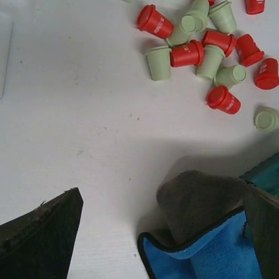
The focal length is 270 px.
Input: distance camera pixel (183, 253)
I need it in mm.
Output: 293
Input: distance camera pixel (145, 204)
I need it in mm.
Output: 371
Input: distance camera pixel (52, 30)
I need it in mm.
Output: 352
